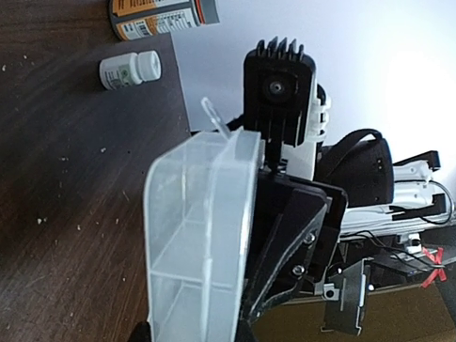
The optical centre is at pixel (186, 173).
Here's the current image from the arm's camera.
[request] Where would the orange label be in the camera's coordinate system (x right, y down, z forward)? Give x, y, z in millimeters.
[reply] (-50, -166, 275)
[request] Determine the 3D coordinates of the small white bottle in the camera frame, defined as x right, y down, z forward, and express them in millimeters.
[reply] (-48, -88, 256)
